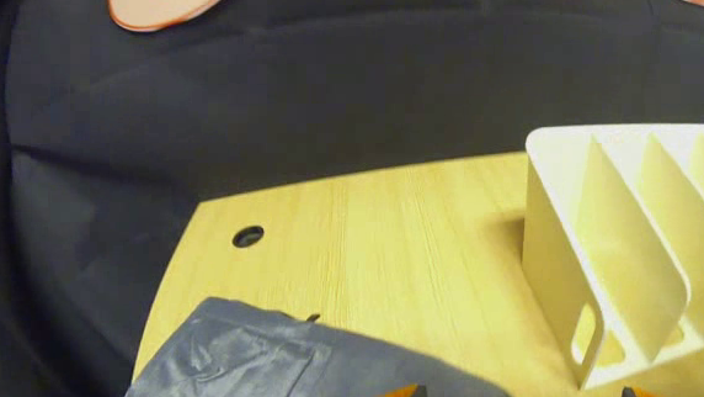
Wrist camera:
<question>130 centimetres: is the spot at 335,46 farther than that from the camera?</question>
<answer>No.</answer>
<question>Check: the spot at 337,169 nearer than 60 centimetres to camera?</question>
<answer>No.</answer>
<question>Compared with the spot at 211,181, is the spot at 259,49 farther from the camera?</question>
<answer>No.</answer>
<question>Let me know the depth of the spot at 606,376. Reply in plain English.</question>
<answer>The camera is separated from the spot at 606,376 by 28.3 centimetres.</answer>
